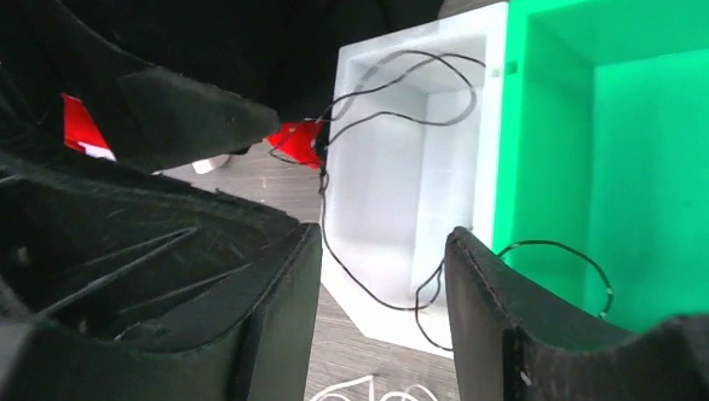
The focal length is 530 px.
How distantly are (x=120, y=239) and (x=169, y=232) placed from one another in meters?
0.014

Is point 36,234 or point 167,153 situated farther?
point 167,153

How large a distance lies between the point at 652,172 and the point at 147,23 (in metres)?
0.274

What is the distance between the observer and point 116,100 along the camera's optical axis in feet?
0.765

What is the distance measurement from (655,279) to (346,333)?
226 millimetres

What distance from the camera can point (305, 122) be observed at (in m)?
0.443

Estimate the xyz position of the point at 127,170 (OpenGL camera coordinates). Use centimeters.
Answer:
(-6.5, 0.9, -15.5)

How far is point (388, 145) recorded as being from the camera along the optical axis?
34.3 centimetres

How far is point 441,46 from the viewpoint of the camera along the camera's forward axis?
0.277 meters

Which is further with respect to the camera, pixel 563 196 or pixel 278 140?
pixel 278 140

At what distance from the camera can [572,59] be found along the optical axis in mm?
259

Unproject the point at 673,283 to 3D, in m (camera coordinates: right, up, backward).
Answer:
(0.152, -0.040, -0.240)

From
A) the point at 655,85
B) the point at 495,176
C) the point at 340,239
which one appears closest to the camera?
the point at 495,176

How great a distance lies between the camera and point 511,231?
0.222 meters

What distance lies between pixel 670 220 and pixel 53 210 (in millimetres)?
254

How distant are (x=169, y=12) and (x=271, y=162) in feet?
0.755

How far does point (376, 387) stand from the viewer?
37.3 centimetres

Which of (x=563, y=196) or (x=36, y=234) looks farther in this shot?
(x=563, y=196)

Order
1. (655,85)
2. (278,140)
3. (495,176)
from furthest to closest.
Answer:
(278,140), (655,85), (495,176)

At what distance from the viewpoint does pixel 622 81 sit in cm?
26.6

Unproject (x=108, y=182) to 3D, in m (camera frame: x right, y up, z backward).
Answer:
(-0.067, 0.005, -0.148)

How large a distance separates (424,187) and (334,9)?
157 mm

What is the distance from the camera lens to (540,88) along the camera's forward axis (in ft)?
0.777
